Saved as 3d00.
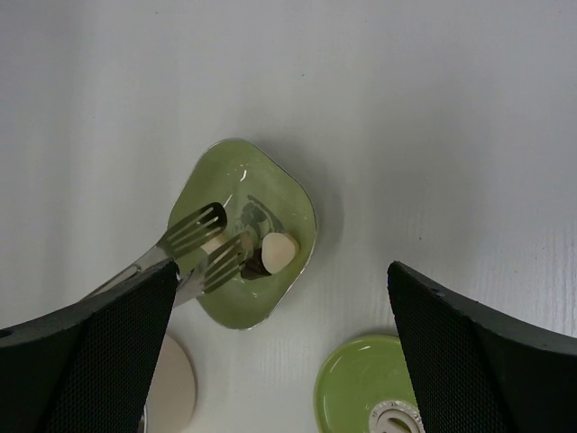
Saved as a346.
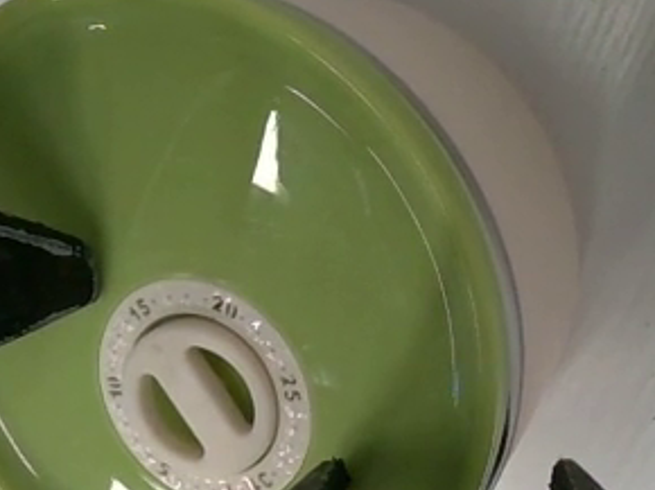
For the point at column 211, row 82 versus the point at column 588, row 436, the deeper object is the point at column 588, row 436.
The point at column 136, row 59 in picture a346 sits 14.3 centimeters from the camera.
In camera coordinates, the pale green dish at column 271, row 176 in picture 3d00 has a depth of 30.9 centimeters.
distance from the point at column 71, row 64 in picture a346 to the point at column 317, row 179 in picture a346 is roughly 4.5 centimeters
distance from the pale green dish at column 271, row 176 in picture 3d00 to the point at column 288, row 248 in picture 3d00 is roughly 6.6 centimeters
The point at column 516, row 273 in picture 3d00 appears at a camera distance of 22.5 centimeters.
